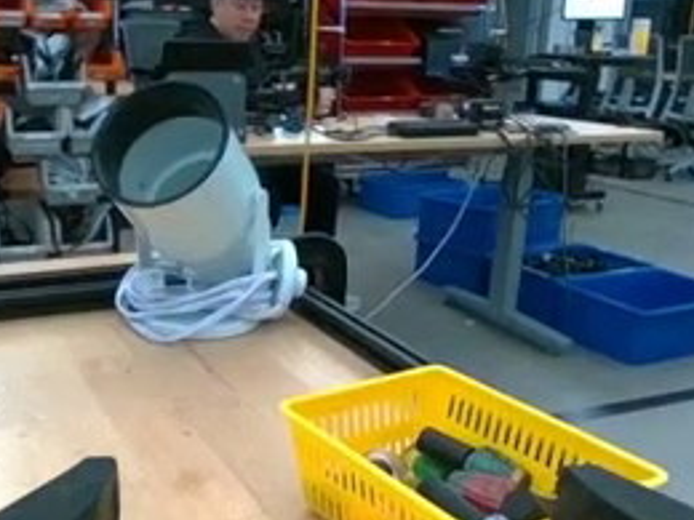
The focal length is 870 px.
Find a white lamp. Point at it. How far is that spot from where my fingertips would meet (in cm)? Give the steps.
Where the fingertips would meet: at (328, 492), depth: about 10.9 cm
White lamp: at (214, 278), depth: about 69.9 cm
Ahead = object depth - fingertip depth = 69.9 - 10.9 = 59.0 cm
Right of the fingertips: about -3.5 cm
Down from the fingertips: about -7.2 cm
Total distance = sqrt(ahead^2 + right^2 + down^2) = sqrt(59.0^2 + (-3.5)^2 + (-7.2)^2) = 59.5 cm
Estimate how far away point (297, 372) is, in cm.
62.8
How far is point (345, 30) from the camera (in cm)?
448.3
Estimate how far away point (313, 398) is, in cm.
44.9
